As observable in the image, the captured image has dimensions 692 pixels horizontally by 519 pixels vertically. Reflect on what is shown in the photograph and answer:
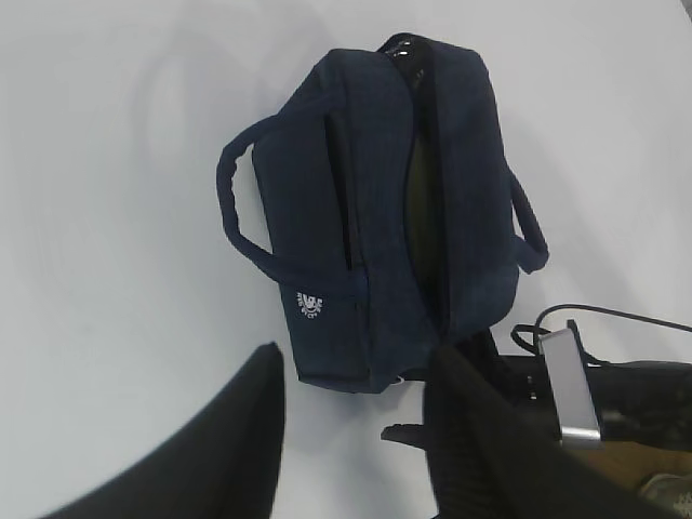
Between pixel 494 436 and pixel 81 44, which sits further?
pixel 81 44

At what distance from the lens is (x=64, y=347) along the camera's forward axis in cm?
34.9

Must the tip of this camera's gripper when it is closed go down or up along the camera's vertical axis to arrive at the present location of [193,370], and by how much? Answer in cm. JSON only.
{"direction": "down", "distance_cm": 5.5}

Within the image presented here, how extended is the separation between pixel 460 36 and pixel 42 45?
0.364m

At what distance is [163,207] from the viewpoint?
391mm

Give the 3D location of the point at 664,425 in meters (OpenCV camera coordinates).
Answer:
(0.176, 0.102, 0.297)

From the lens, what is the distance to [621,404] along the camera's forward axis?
302 mm

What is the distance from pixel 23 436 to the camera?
0.331 meters

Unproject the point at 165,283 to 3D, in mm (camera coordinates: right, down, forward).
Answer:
(-128, 30, 380)

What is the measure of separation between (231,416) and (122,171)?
1.122 ft

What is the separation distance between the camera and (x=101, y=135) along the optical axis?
0.386m

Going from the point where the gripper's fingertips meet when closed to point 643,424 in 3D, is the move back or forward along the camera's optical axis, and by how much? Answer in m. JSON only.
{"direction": "forward", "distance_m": 0.179}

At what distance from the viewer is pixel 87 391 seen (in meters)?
0.348

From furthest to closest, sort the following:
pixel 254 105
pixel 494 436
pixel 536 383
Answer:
pixel 254 105
pixel 536 383
pixel 494 436

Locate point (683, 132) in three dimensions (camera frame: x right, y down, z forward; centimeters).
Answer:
(39.0, -12.6, 62.0)

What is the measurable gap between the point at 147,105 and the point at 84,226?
0.102 meters

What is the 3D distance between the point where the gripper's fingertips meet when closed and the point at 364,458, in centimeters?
32.7

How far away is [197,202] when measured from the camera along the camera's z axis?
0.400 metres

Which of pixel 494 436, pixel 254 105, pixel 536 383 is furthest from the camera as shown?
pixel 254 105

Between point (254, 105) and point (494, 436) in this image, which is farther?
point (254, 105)

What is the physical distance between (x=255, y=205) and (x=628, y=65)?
0.467 meters

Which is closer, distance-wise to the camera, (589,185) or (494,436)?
(494,436)

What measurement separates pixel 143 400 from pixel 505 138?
393 millimetres

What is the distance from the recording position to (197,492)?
6.6 centimetres

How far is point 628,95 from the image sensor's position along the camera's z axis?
0.597m

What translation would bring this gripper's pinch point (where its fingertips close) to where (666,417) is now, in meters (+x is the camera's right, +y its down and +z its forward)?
(0.175, 0.062, 0.178)

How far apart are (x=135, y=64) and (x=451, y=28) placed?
0.974 feet
